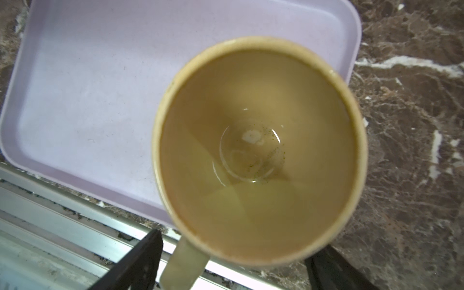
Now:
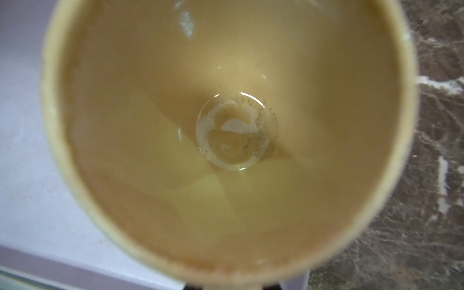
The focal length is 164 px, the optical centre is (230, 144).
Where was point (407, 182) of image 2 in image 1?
[403, 150]
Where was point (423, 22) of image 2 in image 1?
[433, 11]
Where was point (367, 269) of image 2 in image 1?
[362, 219]
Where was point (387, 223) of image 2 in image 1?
[383, 183]
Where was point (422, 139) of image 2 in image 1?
[421, 115]
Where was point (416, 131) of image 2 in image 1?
[416, 107]
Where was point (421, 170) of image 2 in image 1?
[417, 141]
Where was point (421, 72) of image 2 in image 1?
[426, 57]
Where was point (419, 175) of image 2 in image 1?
[415, 144]
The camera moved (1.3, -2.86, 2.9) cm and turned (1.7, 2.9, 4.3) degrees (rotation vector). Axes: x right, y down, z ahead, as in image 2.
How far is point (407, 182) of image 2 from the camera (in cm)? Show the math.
Match in image 1: (403, 150)
Lens distortion: small
With the camera's turn undone = (403, 150) rotated by (-1.7, -2.9, -4.3) degrees = (387, 142)
Shift in y = 142 − 182 = -40 px
Pixels from centre = 142 − 144 = -2 px
Depth = (focal length × move down − pixels from centre × move ahead) / shift = (164 × (-2.86) − (-2) × 2.9) / (-40) = (-469.04 − (-5.8)) / (-40) = -463.24 / (-40) = 11.6 cm
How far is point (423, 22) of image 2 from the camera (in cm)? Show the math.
Match in image 1: (433, 11)
Lens distortion: small, but non-square pixels can throw off triangulation
Estimated depth ≈ 12.6 cm
